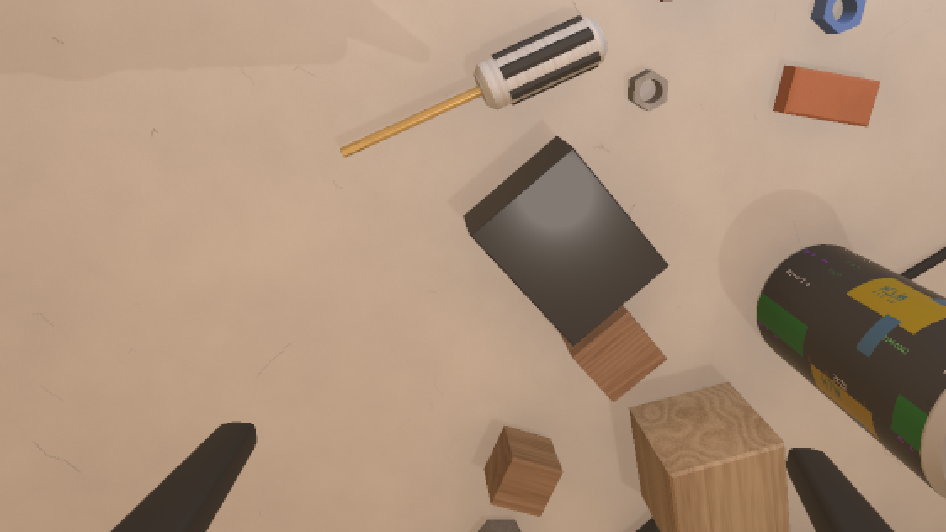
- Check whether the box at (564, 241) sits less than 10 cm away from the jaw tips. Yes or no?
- No.
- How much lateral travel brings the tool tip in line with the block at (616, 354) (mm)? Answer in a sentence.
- The sideways correction needed to align the end effector with the block at (616, 354) is 40 mm right.
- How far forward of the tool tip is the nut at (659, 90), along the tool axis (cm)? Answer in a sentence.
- Depth-wise, along the approach, the nut at (659, 90) lies in front of the fingers by 21.2 cm.
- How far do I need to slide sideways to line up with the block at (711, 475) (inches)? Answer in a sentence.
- The left/right gap between the gripper fingers and the block at (711, 475) measures 3.3 in right.
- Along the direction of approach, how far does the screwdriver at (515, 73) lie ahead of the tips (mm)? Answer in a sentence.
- The fingertips would draw level with the screwdriver at (515, 73) after a forward move of 181 mm.
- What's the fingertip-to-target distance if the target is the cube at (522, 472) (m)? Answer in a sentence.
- The separation between the fingertips and the cube at (522, 472) measures 0.222 m.
